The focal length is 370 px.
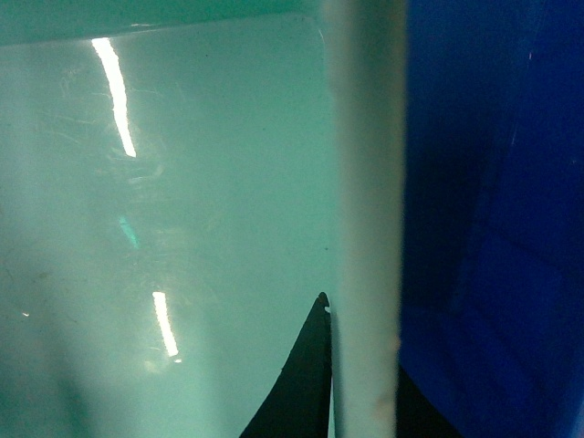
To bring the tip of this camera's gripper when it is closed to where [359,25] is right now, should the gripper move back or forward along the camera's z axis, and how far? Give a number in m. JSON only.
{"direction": "back", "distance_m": 0.056}

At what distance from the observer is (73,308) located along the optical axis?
0.506 feet

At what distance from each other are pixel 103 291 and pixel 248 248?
0.214 feet

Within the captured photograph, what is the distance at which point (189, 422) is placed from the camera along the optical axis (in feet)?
0.53

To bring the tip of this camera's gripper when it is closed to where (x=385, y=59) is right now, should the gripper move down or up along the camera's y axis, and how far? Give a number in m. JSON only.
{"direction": "up", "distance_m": 0.047}

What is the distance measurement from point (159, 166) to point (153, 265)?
1.55 inches

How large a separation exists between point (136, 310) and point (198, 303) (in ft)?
0.09

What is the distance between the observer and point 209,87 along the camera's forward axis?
0.12 m

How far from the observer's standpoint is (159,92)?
0.13 meters

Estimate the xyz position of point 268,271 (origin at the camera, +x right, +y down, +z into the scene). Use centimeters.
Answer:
(-1.0, 1.7, 14.0)

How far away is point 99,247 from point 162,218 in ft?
0.10

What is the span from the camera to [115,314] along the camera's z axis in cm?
15.2

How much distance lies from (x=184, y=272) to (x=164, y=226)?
0.76 inches

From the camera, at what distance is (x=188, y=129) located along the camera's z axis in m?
0.13

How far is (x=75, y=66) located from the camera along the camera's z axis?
0.13m

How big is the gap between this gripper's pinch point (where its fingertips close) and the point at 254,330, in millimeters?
55

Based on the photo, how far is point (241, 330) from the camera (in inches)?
5.79

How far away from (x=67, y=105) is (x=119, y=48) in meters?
0.03

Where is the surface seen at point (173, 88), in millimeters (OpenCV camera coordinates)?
(-42, -48, 126)

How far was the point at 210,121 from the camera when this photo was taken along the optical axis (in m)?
0.13

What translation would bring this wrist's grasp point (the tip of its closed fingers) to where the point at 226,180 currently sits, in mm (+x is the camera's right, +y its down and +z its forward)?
(-34, -40, 31)

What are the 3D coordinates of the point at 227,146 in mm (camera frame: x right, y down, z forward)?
(-24, -29, 129)
